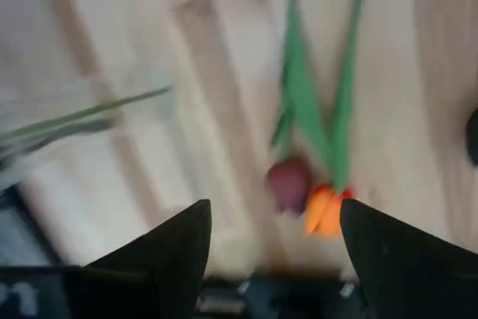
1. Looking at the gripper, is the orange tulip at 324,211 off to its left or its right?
right
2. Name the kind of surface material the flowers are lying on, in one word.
wood
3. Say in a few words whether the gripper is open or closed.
it is open
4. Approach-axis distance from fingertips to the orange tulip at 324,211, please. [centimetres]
11.1
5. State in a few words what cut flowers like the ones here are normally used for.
decoration, such as in a vase
